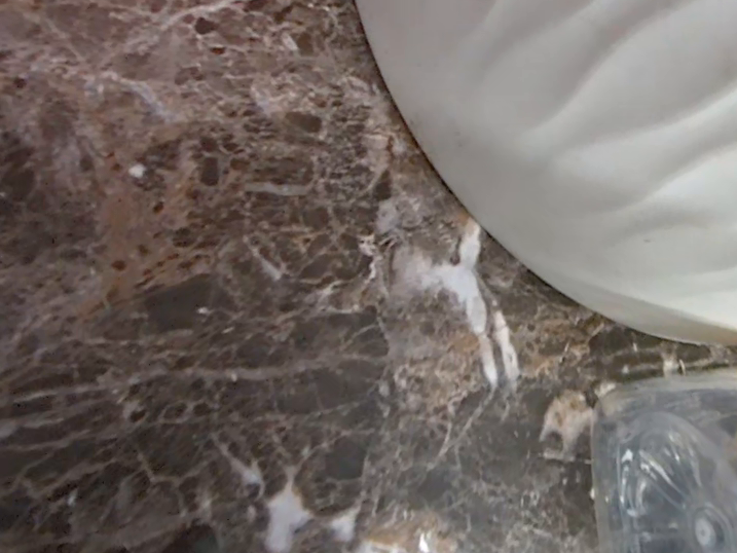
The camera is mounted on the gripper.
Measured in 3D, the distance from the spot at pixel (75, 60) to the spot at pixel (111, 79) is 7 millimetres.
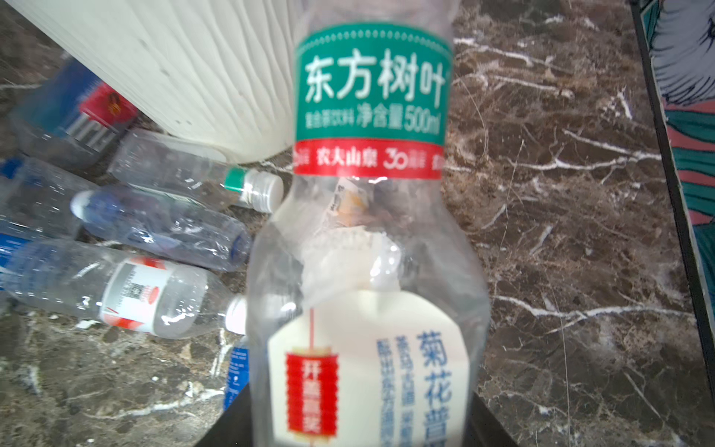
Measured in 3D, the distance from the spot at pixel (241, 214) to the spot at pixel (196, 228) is 62 millimetres.
